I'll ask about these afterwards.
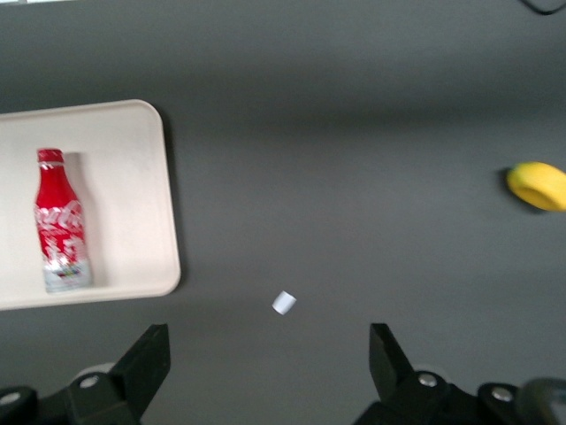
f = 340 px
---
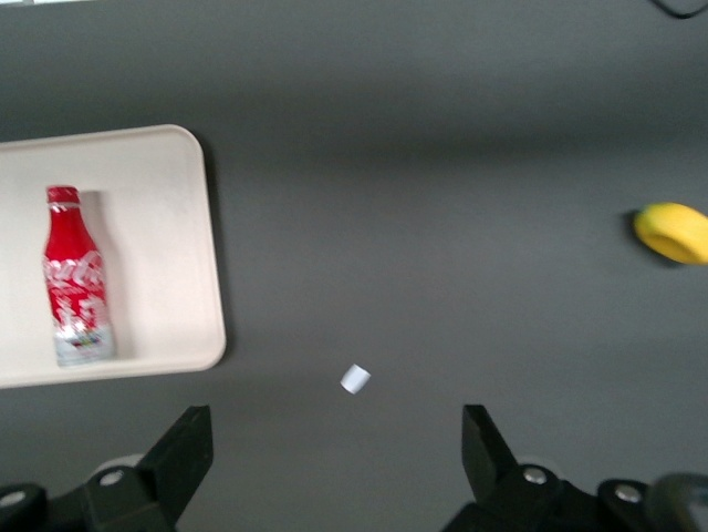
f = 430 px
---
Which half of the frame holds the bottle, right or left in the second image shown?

Left

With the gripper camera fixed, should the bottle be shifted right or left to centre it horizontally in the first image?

Right

